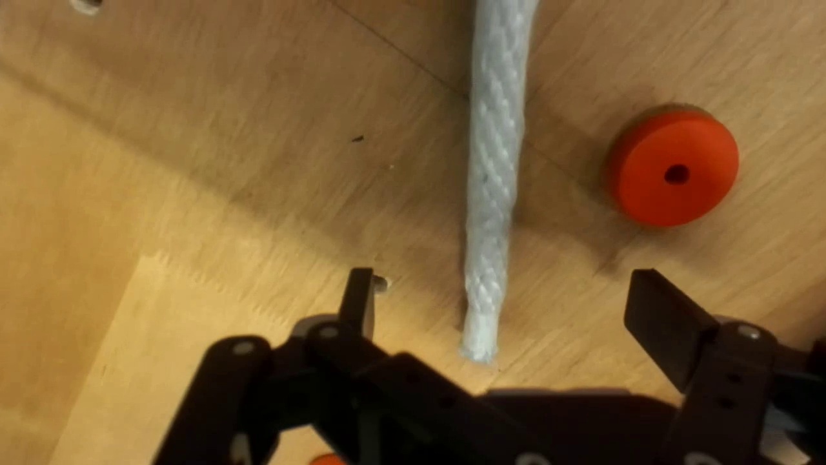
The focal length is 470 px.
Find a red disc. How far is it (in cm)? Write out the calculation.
Position in the image: (675, 155)
Edges: (648, 118), (698, 217)
Size in the image = √((698 - 648)² + (217 - 118)²) = 111 px
Physical size ≈ 3.8 cm
Distance = focal length · physical size / size in the image = 470 · 3.8 / 111 = 16.1 cm
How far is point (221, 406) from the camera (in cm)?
8.9
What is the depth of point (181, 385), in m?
0.233
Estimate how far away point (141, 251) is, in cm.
19.2
